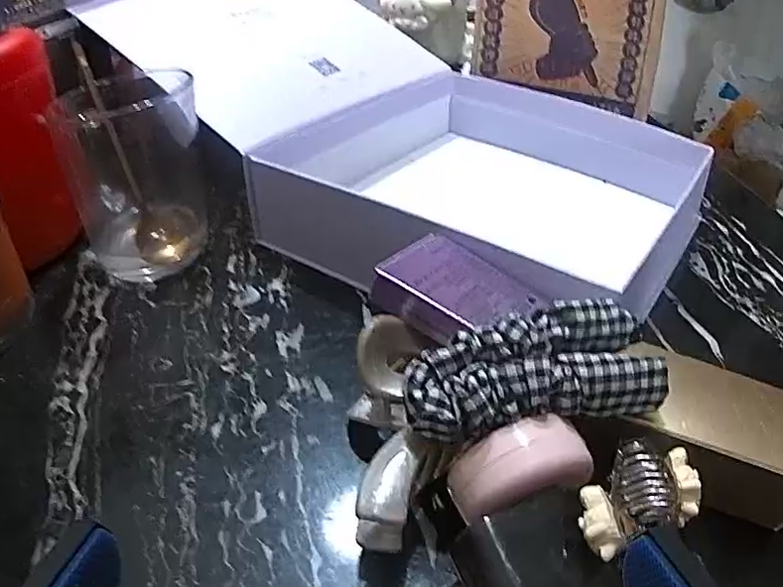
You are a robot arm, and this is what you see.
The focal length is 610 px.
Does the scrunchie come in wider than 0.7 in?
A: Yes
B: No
A
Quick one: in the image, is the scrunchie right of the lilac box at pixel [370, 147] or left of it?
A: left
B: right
B
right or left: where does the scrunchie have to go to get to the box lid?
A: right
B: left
B
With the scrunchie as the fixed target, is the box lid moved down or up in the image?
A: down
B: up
A
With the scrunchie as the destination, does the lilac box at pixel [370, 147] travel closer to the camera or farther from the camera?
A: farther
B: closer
B
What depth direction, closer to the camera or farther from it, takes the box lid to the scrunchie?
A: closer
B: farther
A
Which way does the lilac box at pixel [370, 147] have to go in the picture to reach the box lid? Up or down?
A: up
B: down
A
